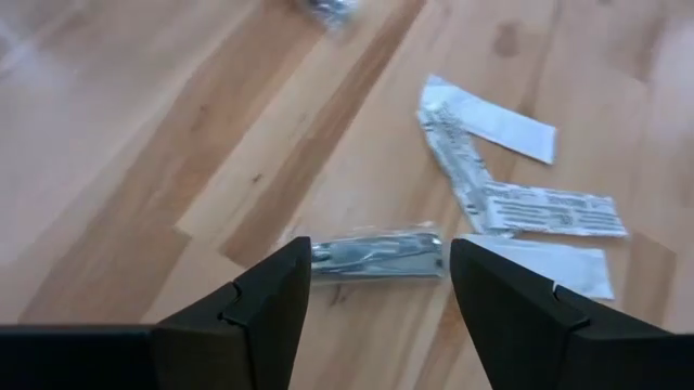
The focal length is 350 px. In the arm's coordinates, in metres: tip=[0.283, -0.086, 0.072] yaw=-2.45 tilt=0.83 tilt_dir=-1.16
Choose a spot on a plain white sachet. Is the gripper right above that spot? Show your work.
Plain white sachet: pixel (492, 122)
Spot straight below the gripper: (332, 293)
Offset right in the picture ≈ 0.098 m
Offset up in the picture ≈ 0.106 m
Picture right, in the arm's axes = (cos(yaw), sin(yaw)) = (cos(-2.45), sin(-2.45)) = (-0.770, -0.638)
Picture up, in the arm's axes = (-sin(yaw), cos(yaw)) = (0.638, -0.770)
Move = offset right × picture right + offset up × picture up = 0.098 × (-0.770, -0.638) + 0.106 × (0.638, -0.770) = (-0.008, -0.144) m
Goal = tip + move = (0.283, -0.086) + (-0.008, -0.144) = (0.275, -0.230) m
Distance to move = √((-0.008)² + (-0.144)²) = 0.144 m
Lined up (within 0.02 m)? 0.144 ≥ 0.02, so no
